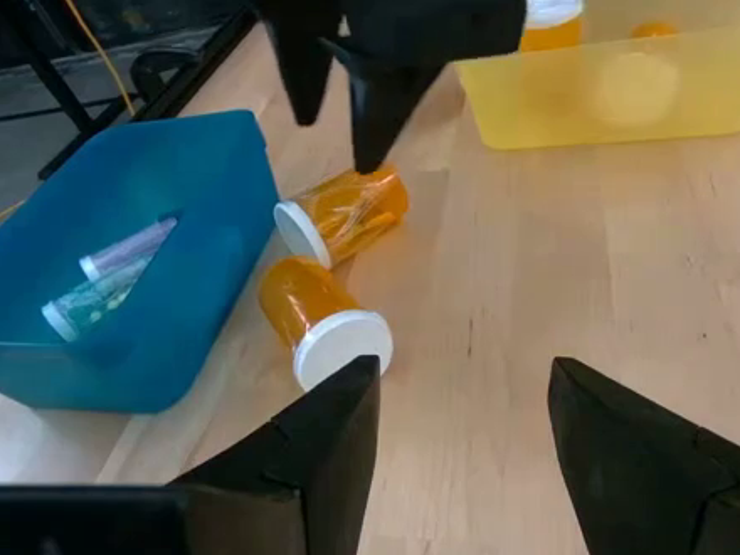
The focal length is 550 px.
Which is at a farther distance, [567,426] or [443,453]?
[443,453]

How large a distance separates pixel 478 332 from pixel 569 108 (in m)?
0.162

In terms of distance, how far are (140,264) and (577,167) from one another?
0.904ft

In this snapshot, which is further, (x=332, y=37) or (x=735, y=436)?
(x=332, y=37)

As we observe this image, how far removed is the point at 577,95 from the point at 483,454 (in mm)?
223

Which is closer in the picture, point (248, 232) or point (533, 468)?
point (533, 468)

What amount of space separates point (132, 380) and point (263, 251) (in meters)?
0.123

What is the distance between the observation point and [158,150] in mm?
389

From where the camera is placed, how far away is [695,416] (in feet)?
0.655

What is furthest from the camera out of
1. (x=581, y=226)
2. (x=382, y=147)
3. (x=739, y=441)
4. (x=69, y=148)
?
(x=69, y=148)

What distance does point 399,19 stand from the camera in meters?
0.183

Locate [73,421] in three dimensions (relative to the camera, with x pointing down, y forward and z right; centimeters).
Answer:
(7.6, 29.6, -15.5)

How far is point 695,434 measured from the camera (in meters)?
0.068

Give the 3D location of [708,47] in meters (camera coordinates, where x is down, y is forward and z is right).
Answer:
(-0.125, 0.280, 0.183)

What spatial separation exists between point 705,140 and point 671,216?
0.074 metres

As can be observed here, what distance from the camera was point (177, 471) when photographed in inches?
10.03

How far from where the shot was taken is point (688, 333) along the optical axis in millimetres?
226

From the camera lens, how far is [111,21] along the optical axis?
11.381 feet

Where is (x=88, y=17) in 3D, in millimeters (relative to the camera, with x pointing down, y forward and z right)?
(-1572, 3472, -1695)

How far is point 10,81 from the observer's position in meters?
3.762

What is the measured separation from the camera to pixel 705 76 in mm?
291

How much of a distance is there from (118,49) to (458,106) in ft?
12.345

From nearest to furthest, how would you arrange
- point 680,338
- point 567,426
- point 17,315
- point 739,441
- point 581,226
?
point 567,426, point 739,441, point 680,338, point 581,226, point 17,315
